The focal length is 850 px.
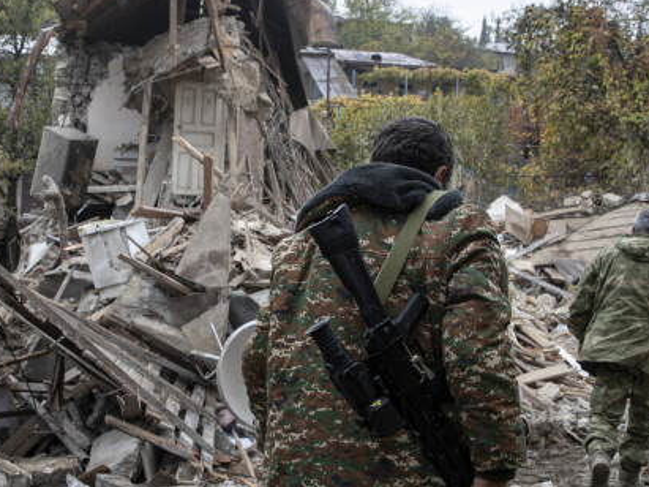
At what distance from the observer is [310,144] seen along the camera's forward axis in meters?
17.9

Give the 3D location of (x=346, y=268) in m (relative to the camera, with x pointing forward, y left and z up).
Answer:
(2.24, -0.06, -0.06)

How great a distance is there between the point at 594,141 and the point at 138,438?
48.8 ft

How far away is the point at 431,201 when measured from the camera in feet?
7.60

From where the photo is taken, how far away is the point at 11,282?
6.41m

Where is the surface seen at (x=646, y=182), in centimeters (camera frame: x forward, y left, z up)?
(1779, -675, 128)

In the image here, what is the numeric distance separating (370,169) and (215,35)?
12233 millimetres

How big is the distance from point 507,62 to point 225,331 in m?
51.5

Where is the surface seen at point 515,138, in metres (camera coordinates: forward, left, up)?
(29.25, -6.59, 3.63)

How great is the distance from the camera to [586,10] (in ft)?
60.8

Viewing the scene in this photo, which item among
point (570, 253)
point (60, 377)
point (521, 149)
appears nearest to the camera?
point (60, 377)

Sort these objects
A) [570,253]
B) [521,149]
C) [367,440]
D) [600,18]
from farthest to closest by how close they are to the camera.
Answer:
[521,149], [600,18], [570,253], [367,440]

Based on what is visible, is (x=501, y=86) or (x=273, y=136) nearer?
(x=273, y=136)

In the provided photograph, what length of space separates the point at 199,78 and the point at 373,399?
14.4 metres

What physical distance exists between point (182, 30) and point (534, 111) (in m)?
9.60

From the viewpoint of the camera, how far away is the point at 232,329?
8.21 metres

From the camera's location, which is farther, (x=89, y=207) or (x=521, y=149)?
(x=521, y=149)

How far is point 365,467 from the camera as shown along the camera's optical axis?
224 centimetres

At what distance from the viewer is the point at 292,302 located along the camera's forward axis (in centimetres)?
241

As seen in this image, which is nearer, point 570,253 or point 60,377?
point 60,377

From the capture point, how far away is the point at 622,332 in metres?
5.46

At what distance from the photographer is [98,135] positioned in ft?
55.6

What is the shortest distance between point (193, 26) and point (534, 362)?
8992 millimetres
